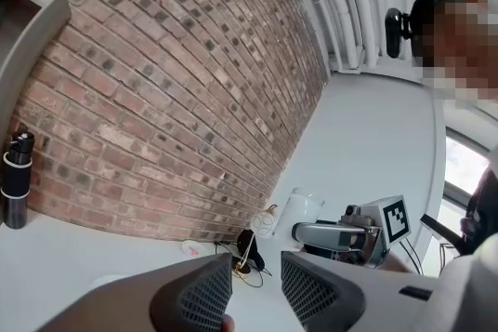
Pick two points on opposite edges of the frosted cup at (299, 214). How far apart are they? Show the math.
Actual span ≈ 8.1 cm
Opposite edges: (286, 244), (310, 191)
Span in the image = √((310 − 286)² + (244 − 191)²) = 58 px
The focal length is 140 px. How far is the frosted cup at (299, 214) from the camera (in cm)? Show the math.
Depth = focal length × actual span / span in the image = 140 × 8.1 / 58 = 19.6 cm
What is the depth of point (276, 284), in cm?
73.0
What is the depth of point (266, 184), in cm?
103.3
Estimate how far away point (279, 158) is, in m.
1.029
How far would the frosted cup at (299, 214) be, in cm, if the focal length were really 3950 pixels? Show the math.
Depth = focal length × actual span / span in the image = 3950 × 8.1 / 58 = 551.6 cm
